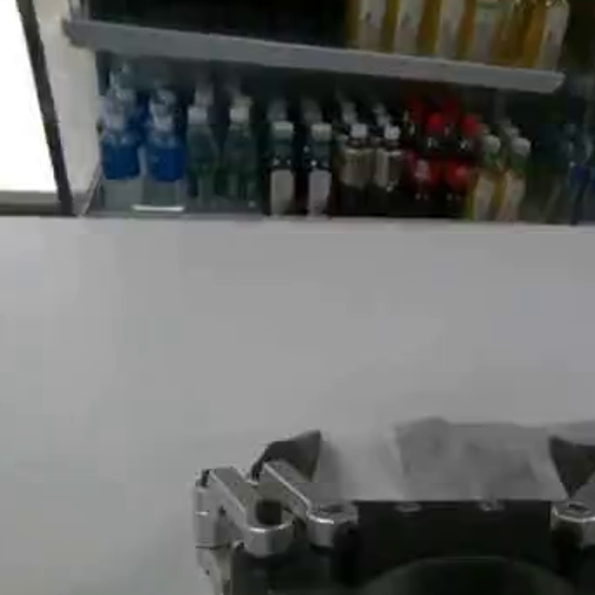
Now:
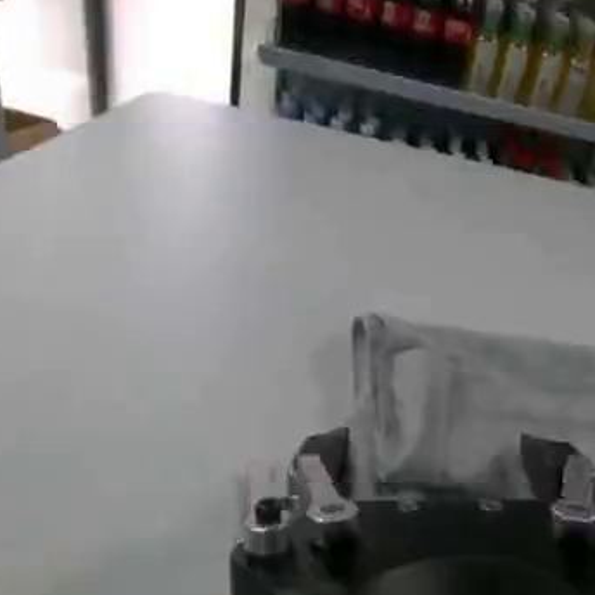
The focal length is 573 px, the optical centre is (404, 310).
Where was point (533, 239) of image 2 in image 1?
out of view
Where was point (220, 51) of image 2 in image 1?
[1, 18]
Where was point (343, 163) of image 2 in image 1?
[319, 317]
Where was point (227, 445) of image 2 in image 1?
out of view
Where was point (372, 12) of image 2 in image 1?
out of view
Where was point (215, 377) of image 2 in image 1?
out of view
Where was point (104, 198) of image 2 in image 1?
out of view
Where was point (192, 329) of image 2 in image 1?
out of view
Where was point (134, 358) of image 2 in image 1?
out of view
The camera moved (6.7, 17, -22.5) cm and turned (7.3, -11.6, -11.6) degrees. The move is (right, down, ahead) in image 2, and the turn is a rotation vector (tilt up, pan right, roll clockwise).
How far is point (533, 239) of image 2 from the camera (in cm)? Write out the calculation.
In image 1: out of view, so can't triangulate
Depth ≈ 46.0 cm
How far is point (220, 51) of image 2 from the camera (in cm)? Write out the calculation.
In image 1: (1, 18)
Lens distortion: small
Corrected for the turn = (1, 18) rotated by (-7.3, 11.6, 11.6) degrees = (218, 75)
Disparity in y = 75 - 51 = 24 px
Pixels from centre = 75 - 310 = -235 px
Depth = (focal length * move down - pixels from centre * move ahead) / disparity = (573 * 17 - (-235) * (-22.5)) / 24 = (9741 - 5287.5) / 24 = 4453.5 / 24 = 185.6 cm
